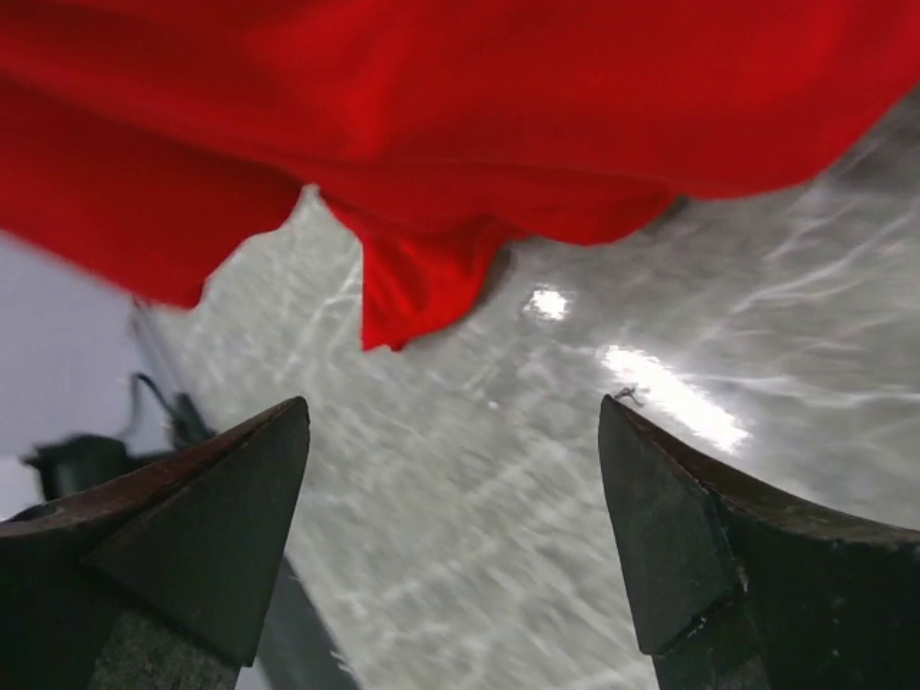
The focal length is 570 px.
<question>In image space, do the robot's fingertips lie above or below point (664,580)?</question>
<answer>Above</answer>
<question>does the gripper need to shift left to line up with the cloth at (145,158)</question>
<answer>Yes</answer>
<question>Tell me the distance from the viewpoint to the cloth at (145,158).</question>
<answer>0.137 m</answer>
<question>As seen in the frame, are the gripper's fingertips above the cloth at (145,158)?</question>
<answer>No</answer>
